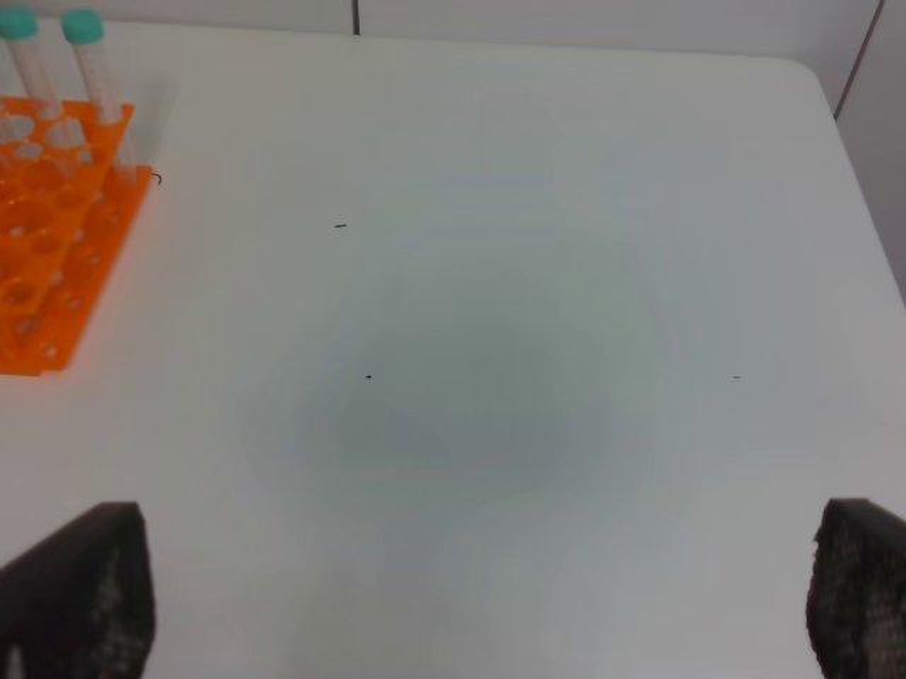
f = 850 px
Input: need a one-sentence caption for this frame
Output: A wrist-camera view of a mostly bare pale tabletop with a holder of capped tubes at one edge.
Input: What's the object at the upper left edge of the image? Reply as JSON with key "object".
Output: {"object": "orange tube rack"}
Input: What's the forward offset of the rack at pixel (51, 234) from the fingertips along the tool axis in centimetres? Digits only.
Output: 35.4
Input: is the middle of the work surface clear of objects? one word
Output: Yes
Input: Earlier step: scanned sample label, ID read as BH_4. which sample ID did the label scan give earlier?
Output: BH_4
